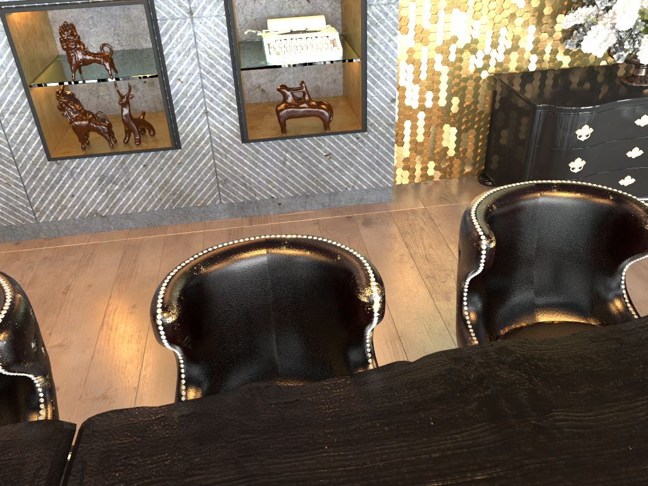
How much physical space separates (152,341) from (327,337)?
156 cm

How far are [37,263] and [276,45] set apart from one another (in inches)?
73.3

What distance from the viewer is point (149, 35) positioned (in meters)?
3.49

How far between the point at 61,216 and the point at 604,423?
3.21m

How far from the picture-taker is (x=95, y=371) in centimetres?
251

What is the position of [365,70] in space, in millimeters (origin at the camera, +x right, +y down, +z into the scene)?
(236, -950, 3196)

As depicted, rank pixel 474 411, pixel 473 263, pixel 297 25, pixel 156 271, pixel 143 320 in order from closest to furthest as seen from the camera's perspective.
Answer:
pixel 474 411, pixel 473 263, pixel 143 320, pixel 156 271, pixel 297 25

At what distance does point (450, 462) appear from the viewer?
100 cm

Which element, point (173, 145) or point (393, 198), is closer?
point (173, 145)

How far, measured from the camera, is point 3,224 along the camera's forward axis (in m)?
3.38

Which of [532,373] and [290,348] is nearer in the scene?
[532,373]

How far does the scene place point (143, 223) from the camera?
355cm

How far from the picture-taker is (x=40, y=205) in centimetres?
335

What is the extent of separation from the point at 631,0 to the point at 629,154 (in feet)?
2.77

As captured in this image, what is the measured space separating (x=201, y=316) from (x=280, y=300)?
0.19 m

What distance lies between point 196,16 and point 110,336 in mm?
1688

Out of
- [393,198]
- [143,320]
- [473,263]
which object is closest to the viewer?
[473,263]

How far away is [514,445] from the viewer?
3.35ft

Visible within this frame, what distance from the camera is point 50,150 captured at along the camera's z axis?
10.4 ft

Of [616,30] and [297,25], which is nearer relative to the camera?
[616,30]

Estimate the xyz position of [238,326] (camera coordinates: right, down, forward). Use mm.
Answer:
(-204, 214, 1343)

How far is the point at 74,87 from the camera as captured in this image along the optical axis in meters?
3.59

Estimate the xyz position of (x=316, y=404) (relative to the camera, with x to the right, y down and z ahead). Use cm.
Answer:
(-2, 33, 112)
